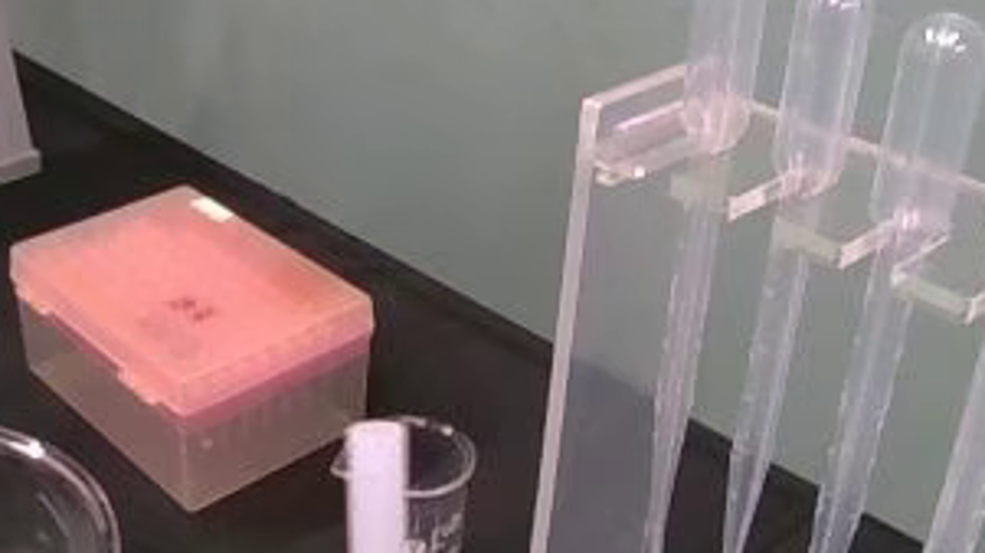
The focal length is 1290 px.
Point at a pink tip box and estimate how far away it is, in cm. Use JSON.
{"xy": [207, 345], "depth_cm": 42.7}
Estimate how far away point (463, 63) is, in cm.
90.2
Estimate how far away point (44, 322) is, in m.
0.473
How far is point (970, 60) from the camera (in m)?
0.209
